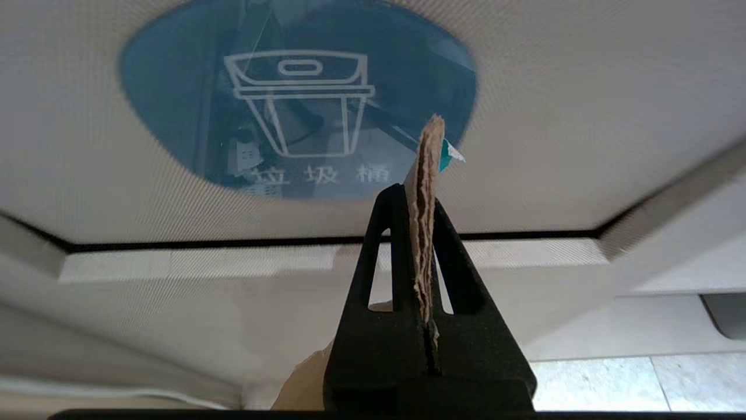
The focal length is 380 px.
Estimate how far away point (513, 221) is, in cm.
21.7
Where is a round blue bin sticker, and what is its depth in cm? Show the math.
Pixel: (186, 99)
Edge pixels: (127, 99), (475, 99)
Size in the image = 475 − 127 = 348 px
Actual size ≈ 11.0 cm
Distance = focal length × actual size ÷ size in the image = 380 × 11.0 ÷ 348 = 12.0 cm
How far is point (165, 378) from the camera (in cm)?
42.2
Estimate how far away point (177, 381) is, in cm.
45.5
